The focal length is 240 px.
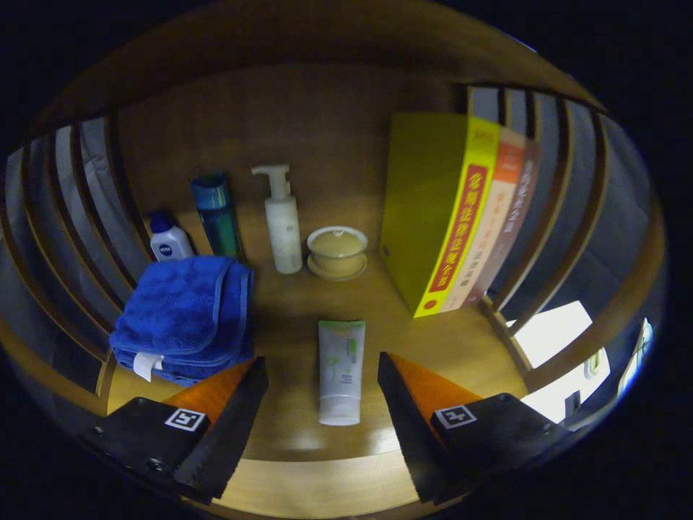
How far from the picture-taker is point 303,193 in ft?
1.08

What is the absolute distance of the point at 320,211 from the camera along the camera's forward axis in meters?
0.35

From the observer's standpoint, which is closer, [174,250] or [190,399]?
[190,399]

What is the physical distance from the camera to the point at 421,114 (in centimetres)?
19.8

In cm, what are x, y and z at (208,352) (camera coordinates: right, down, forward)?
(-13.3, 10.3, 18.5)

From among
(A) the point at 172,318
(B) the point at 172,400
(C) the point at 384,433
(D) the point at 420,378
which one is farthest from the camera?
(A) the point at 172,318

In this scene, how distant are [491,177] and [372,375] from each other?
25.7 cm

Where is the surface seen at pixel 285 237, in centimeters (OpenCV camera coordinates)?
(-8.6, -3.6, 32.5)

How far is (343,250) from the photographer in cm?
30.8

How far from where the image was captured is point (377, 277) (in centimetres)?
36.3

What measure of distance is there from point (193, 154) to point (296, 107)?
0.16 m

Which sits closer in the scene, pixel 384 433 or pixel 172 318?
pixel 384 433

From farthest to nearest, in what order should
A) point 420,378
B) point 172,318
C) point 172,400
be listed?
point 172,318
point 420,378
point 172,400

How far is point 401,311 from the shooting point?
0.31 meters

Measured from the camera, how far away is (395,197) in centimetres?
31.4

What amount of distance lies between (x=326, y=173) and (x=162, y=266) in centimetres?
26.9

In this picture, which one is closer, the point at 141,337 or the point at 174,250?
the point at 141,337

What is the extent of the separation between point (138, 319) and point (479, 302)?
450mm

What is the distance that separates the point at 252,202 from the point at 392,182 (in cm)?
20.7

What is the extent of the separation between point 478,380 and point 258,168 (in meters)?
0.40

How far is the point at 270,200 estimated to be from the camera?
0.974ft

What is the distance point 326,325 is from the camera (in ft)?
0.83

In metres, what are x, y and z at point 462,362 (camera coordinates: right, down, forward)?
(0.143, 0.138, 0.234)
